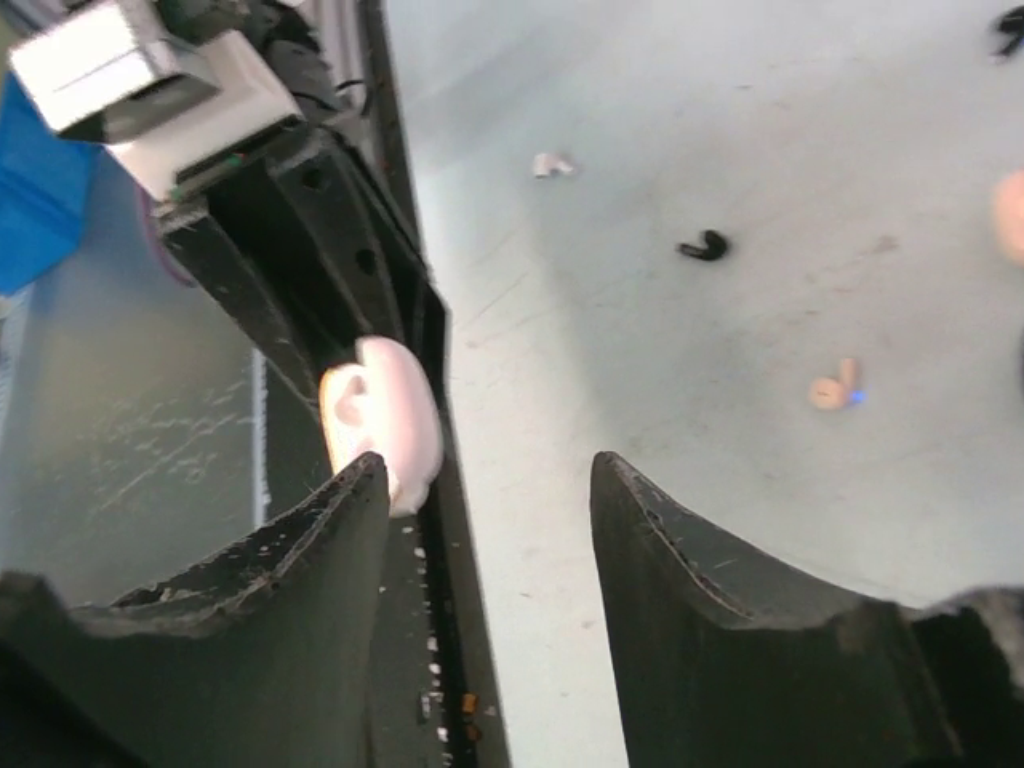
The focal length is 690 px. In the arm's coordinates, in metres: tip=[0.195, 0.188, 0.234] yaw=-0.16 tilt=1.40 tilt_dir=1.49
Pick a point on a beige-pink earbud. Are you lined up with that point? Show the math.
Beige-pink earbud: pixel (831, 391)
Going straight down, the gripper lands at: (699, 622)
Error right in the picture ≈ 0.081 m
Error up in the picture ≈ 0.100 m
Picture right, in the arm's axes = (cos(yaw), sin(yaw)) = (cos(-0.16), sin(-0.16)) = (0.987, -0.159)
Picture up, in the arm's axes = (-sin(yaw), cos(yaw)) = (0.159, 0.987)
Move = error right × picture right + error up × picture up = 0.081 × (0.987, -0.159) + 0.100 × (0.159, 0.987) = (0.096, 0.086) m
New position = tip + move = (0.195, 0.188) + (0.096, 0.086) = (0.291, 0.274) m
Length of the move = √(0.096² + 0.086²) = 0.129 m
Lined up (within 0.02 m)? 0.129 ≥ 0.02, so no
